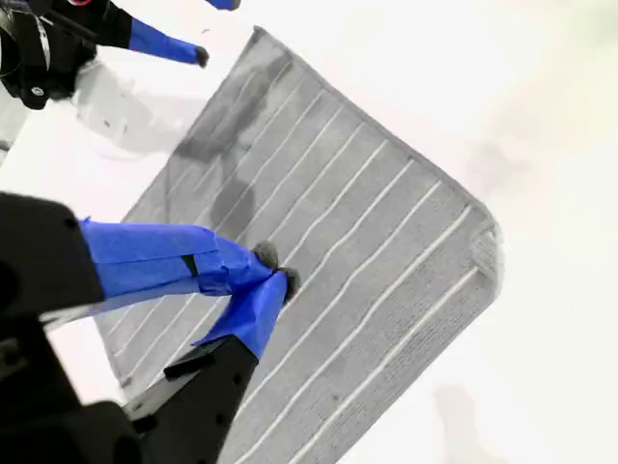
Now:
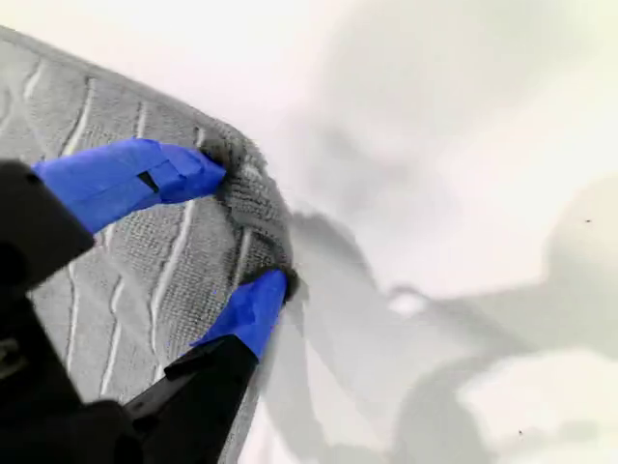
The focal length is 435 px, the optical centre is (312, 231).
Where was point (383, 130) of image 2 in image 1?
[513, 159]
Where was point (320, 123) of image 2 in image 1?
[474, 153]
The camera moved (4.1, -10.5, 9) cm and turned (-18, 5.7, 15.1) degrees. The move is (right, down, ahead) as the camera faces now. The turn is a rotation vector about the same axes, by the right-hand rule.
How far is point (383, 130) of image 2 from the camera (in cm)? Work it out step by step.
In image 1: (513, 159)
Lens distortion: small
Corrected for the turn = (513, 159) rotated by (18, -5.7, -15.1) degrees = (438, -38)
Parallax in y = -38 − 130 = -168 px
Pixels from centre = -38 − 231 = -269 px
Depth = (focal length × move down − pixels from centre × move ahead) / parallax = (435 × (-10.5) − (-269) × 9) / (-168) = (-4567.5 − (-2421)) / (-168) = -2146.5 / (-168) = 12.8 cm
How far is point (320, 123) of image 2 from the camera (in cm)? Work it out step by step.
In image 1: (474, 153)
Lens distortion: small
Corrected for the turn = (474, 153) rotated by (18, -5.7, -15.1) degrees = (397, -35)
Parallax in y = -35 − 123 = -158 px
Pixels from centre = -35 − 231 = -266 px
Depth = (focal length × move down − pixels from centre × move ahead) / parallax = (435 × (-10.5) − (-266) × 9) / (-158) = (-4567.5 − (-2394)) / (-158) = -2173.5 / (-158) = 13.8 cm
